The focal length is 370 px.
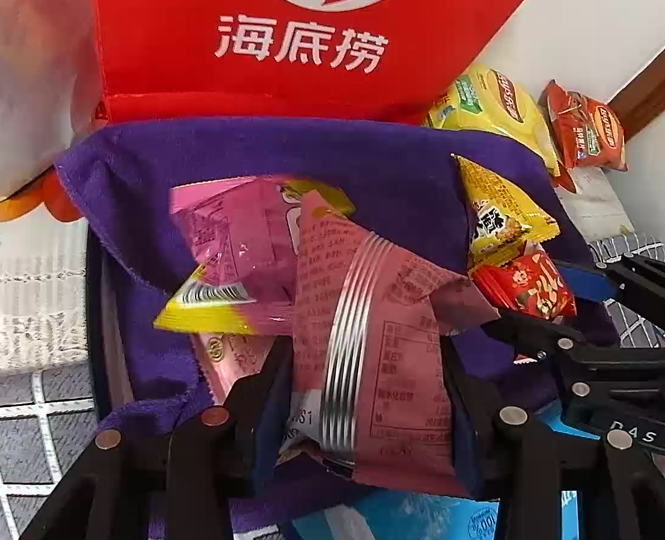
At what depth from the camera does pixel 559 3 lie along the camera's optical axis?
0.863 ft

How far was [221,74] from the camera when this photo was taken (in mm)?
179

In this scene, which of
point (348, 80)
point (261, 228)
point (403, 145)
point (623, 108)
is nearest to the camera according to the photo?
point (261, 228)

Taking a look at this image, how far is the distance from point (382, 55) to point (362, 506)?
0.229 metres

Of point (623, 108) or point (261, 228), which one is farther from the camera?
point (623, 108)

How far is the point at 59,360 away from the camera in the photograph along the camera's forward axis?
0.147 m

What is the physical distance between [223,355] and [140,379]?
4.3 centimetres

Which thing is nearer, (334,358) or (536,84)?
(334,358)

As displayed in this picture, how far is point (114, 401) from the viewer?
0.430 ft

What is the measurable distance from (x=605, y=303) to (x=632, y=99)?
409 millimetres

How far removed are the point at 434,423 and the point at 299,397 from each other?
37mm

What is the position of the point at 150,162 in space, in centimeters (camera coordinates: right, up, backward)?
(-10.5, 6.0, -18.6)

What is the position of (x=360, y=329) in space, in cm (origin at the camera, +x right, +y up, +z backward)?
(0.7, -1.6, -9.6)

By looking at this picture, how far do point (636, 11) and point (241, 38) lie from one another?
0.490 metres

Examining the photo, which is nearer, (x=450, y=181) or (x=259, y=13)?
(x=259, y=13)

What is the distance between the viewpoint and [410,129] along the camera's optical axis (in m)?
0.248

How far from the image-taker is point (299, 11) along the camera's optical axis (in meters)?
0.152

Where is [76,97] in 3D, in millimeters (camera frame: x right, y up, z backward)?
(-163, 103, -170)

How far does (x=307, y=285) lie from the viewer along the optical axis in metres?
0.113

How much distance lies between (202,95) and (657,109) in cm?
66.5

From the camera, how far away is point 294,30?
16.3cm

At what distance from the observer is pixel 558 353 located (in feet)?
0.443

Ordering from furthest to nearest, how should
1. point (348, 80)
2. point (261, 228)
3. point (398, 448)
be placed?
point (348, 80)
point (261, 228)
point (398, 448)
